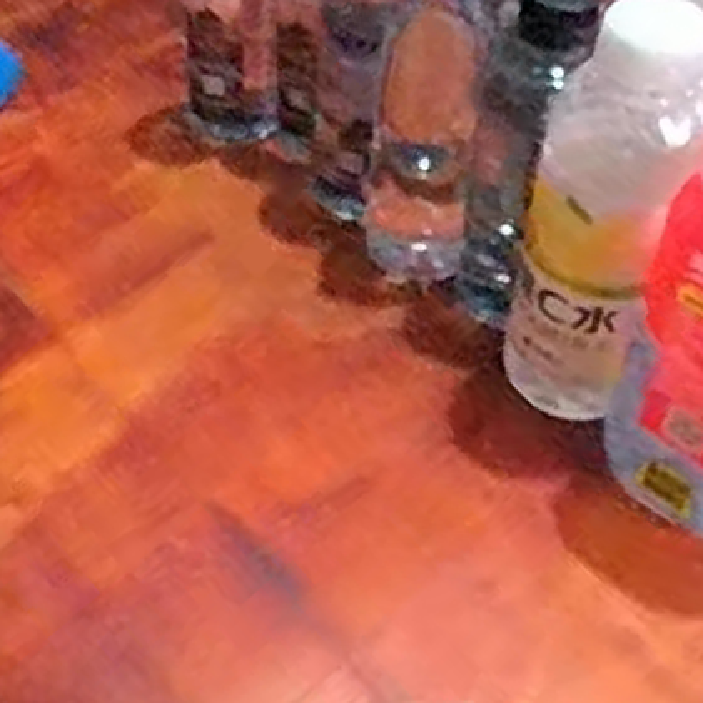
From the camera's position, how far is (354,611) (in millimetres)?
508

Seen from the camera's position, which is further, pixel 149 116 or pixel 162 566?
pixel 149 116

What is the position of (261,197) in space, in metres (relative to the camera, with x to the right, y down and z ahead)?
(-0.050, -0.085, 0.688)

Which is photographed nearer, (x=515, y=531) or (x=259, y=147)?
(x=515, y=531)

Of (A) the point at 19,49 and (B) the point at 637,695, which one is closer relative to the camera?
(B) the point at 637,695

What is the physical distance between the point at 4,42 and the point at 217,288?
26.3 cm

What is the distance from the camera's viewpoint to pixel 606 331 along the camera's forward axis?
0.539 m

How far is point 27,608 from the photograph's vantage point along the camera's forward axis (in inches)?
20.13

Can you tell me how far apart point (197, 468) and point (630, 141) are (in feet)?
0.749

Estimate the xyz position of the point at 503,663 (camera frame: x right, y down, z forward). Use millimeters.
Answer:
(57, 119, 498)

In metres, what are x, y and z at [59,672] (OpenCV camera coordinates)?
(-0.114, 0.125, 0.492)

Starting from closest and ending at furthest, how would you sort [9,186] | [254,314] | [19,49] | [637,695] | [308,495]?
[637,695] → [308,495] → [254,314] → [9,186] → [19,49]

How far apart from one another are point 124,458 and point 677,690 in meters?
0.245

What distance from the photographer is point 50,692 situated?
48.5 cm

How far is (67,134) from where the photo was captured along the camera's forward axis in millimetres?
725

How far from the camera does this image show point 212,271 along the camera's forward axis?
25.48 inches

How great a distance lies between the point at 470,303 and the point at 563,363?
0.333 ft

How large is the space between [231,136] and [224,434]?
0.742ft

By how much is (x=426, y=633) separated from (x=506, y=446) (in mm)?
106

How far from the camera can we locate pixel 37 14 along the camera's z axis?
83.1cm

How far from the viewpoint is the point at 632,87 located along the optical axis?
0.476 meters

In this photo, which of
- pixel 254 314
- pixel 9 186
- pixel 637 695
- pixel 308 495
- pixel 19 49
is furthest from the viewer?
pixel 19 49

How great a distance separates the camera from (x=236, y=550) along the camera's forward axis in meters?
0.527
